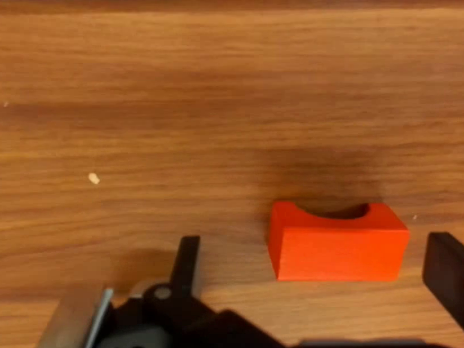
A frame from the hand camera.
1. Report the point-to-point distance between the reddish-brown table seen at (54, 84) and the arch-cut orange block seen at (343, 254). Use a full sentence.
Going straight from the reddish-brown table to the arch-cut orange block covers 144 mm.
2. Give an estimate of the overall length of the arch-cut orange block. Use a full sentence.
Measured along its longest side, the arch-cut orange block is about 64 mm.
